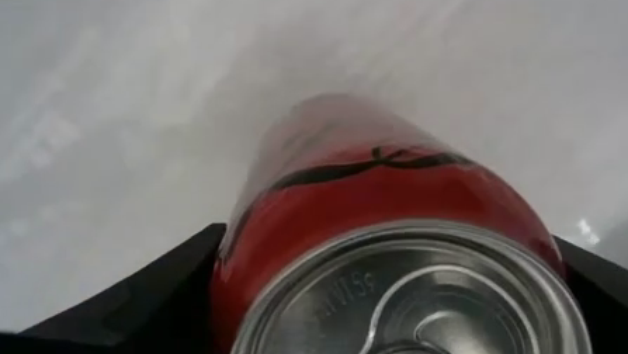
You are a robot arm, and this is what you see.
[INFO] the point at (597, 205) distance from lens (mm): 232
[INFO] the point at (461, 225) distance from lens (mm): 69
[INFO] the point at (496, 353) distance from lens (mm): 75
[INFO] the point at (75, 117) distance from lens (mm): 220
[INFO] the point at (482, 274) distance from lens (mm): 71
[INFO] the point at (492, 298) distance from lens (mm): 72
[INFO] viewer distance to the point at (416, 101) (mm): 214
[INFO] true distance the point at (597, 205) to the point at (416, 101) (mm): 110
